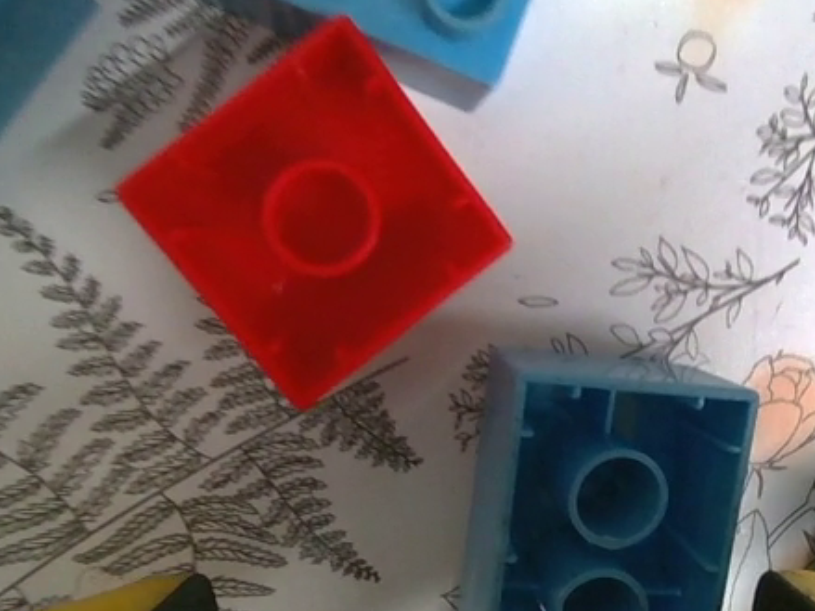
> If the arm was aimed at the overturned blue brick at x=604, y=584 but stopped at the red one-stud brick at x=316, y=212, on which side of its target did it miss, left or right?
left
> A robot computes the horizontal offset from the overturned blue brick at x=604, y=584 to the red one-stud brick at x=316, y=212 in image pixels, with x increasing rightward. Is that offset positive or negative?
negative
